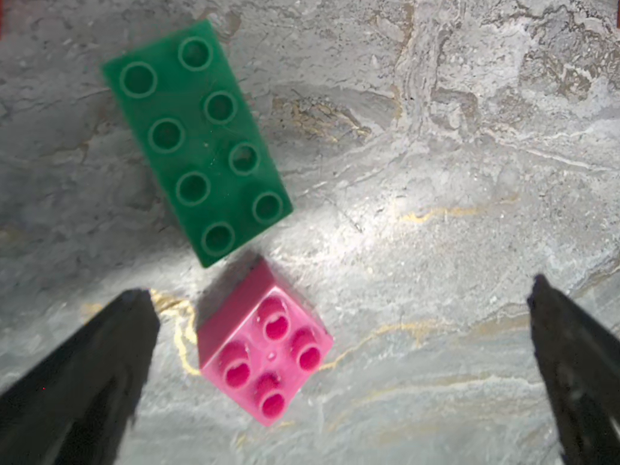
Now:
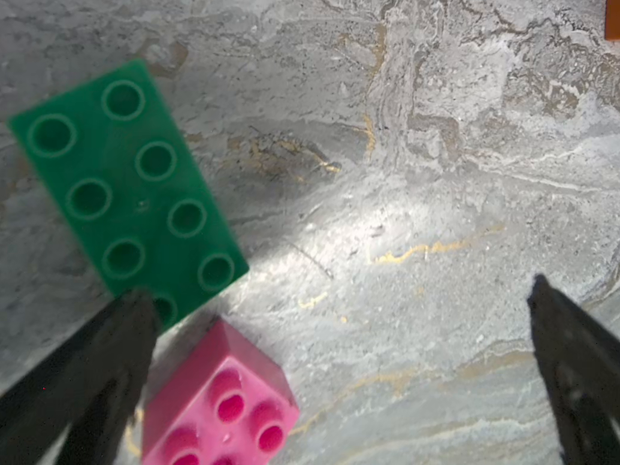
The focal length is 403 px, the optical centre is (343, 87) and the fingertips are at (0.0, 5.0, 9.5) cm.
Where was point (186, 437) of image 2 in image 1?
[238, 350]
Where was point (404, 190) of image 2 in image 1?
[427, 157]
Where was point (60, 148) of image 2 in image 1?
[144, 91]
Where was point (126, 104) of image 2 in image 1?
[197, 57]
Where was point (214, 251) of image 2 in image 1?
[266, 189]
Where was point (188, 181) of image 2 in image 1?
[245, 127]
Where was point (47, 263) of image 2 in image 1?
[120, 198]
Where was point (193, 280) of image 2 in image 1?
[248, 213]
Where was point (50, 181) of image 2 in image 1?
[135, 119]
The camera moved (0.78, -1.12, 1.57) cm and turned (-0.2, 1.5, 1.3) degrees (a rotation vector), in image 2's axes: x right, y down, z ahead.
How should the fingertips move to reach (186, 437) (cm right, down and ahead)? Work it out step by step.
In image 1: (238, 350)
Lens distortion: small
Corrected for the turn = (238, 350) rotated by (0.2, -1.5, -1.3) degrees = (233, 352)
Parallax in y = 352 - 437 = -85 px
Pixels from centre = 352 - 87 = 265 px
Depth = (focal length * move down - pixels from centre * move ahead) / parallax = (403 * (-1.12) - 265 * 1.57) / (-85) = (-451.36 - 416.05) / (-85) = -867.41 / (-85) = 10.2 cm
Right of the camera ≈ -4.0 cm
Down from the camera ≈ 8.3 cm
Offset = (right, down, depth) - fingertips = (-4.0, 8.3, 10.2) - (0.0, 5.0, 9.5) = (-4.0, 3.3, 0.7) cm
Between the fingers? no
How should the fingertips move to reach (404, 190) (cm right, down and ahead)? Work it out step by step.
In image 1: (427, 157)
Lens distortion: small
Corrected for the turn = (427, 157) rotated by (0.2, -1.5, -1.3) degrees = (418, 153)
Parallax in y = 153 - 190 = -37 px
Pixels from centre = 153 - 87 = 66 px
Depth = (focal length * move down - pixels from centre * move ahead) / parallax = (403 * (-1.12) - 66 * 1.57) / (-37) = (-451.36 - 103.62) / (-37) = -554.98 / (-37) = 15.0 cm
Right of the camera ≈ 2.3 cm
Down from the camera ≈ 3.6 cm
Offset = (right, down, depth) - fingertips = (2.3, 3.6, 15.0) - (0.0, 5.0, 9.5) = (2.3, -1.4, 5.5) cm
Between the fingers? no
